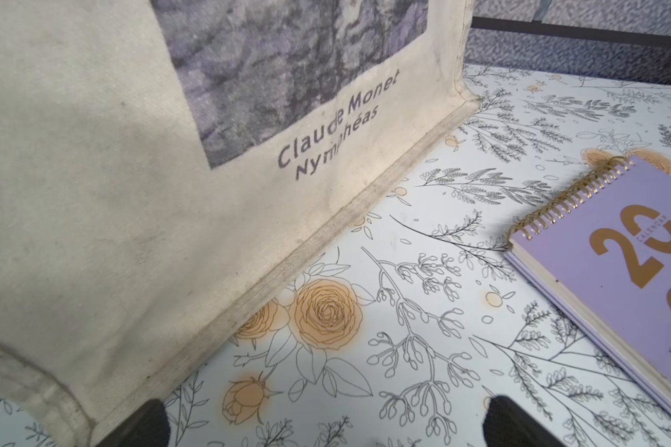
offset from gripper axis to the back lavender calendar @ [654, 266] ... Right by 20 centimetres, down by 2 centimetres.
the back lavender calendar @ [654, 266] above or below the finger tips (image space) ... Above.
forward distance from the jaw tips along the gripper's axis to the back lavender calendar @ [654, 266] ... 10 centimetres.
